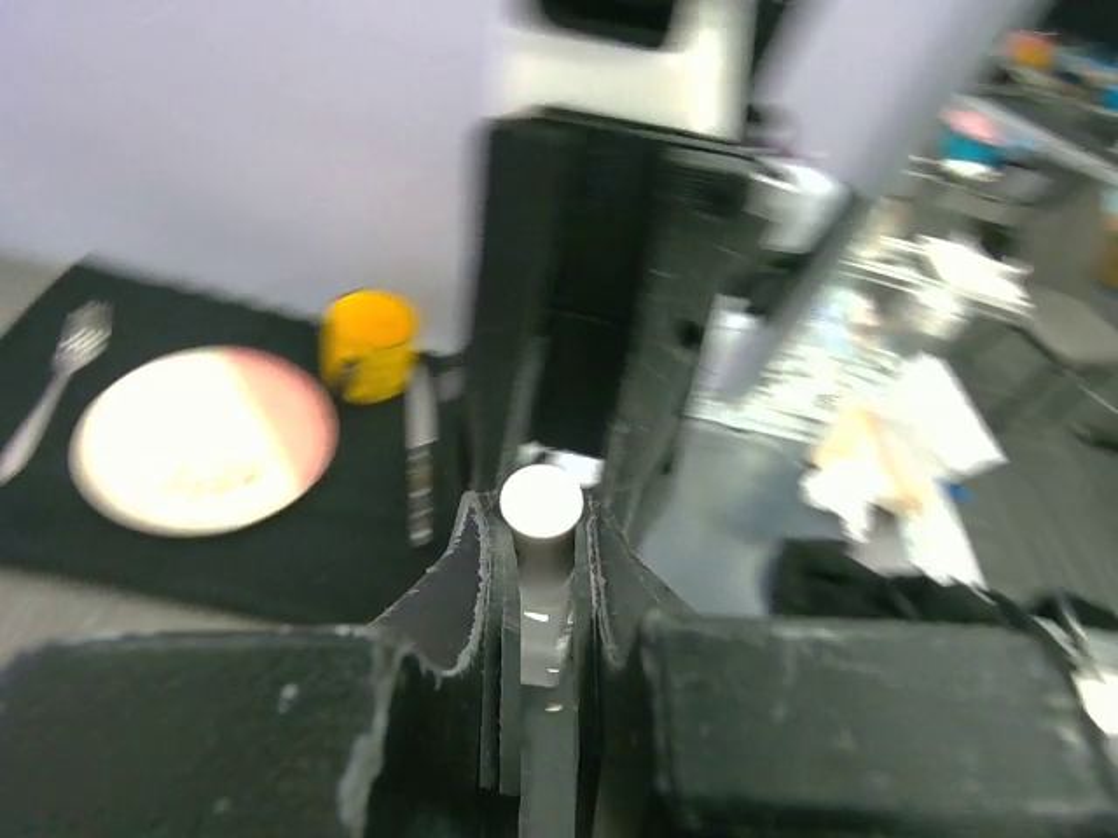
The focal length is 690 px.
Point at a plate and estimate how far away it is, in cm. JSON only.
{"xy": [201, 437], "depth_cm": 62.5}
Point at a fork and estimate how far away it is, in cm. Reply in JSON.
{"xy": [72, 355], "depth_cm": 64.6}
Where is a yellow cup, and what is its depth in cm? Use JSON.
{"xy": [369, 341], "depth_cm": 66.0}
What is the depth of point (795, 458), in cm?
85.4
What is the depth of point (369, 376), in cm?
67.8
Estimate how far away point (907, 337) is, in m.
0.85
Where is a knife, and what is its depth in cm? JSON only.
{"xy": [420, 458], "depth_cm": 68.3}
